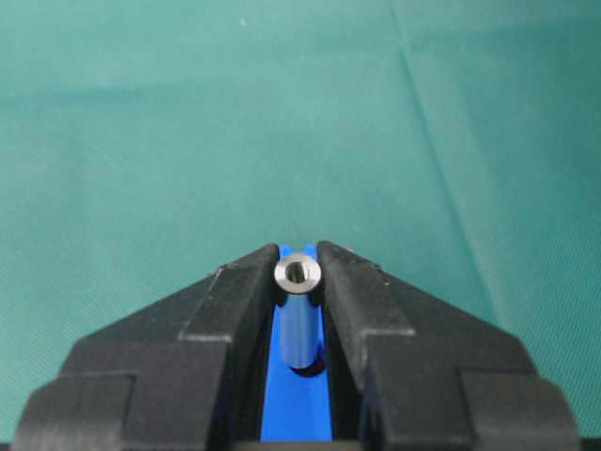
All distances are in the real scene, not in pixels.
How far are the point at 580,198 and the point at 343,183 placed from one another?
8.5cm

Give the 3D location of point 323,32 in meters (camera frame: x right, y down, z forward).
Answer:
(0.011, -0.084, 0.255)

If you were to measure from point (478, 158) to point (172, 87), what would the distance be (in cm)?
12.1

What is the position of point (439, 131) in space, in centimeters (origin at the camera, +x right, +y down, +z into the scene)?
(5.4, -3.9, 23.2)

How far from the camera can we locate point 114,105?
0.237 meters

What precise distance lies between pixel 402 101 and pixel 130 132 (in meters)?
0.105

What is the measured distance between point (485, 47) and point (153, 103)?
13.7 cm

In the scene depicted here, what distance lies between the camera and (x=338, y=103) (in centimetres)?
23.8

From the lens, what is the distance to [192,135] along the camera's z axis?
230 mm

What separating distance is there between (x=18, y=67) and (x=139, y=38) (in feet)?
0.164

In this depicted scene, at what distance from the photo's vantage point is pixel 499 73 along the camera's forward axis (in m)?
0.245

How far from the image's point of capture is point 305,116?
0.769 ft

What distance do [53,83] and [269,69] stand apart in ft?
0.282

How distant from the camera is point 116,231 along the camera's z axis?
0.212 meters

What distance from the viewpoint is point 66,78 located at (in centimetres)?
24.3

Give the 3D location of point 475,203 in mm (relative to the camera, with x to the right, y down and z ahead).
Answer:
(64, -11, 218)

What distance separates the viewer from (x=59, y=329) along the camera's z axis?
0.195 meters

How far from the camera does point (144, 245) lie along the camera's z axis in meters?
0.209
